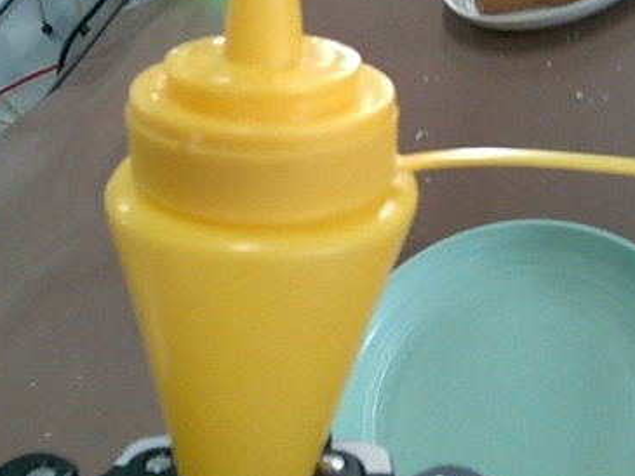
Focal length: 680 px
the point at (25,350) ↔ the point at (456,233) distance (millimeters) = 378
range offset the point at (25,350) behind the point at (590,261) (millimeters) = 219
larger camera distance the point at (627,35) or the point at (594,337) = point at (627,35)
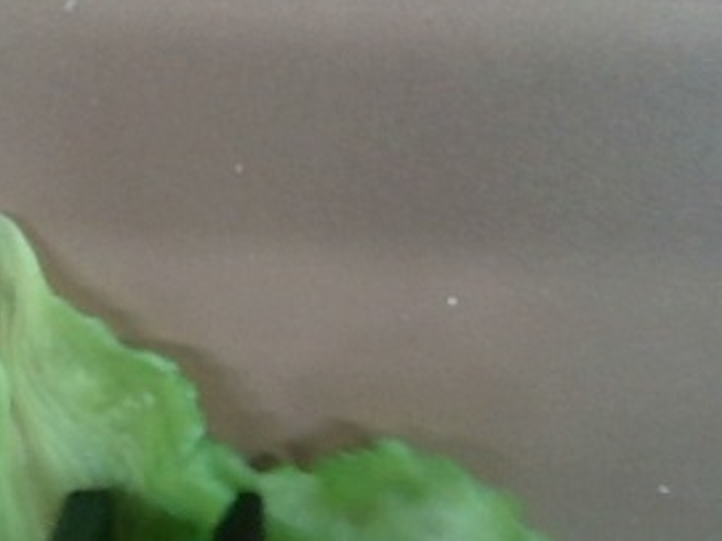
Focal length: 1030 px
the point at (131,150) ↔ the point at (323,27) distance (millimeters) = 32
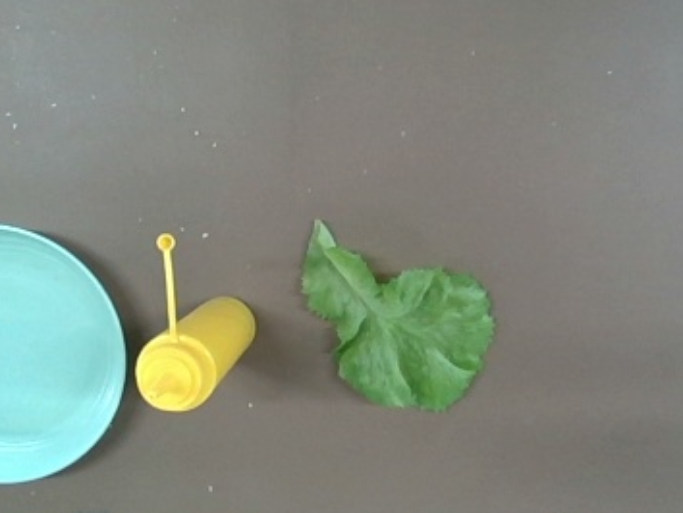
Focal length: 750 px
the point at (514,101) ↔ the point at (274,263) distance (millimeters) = 218
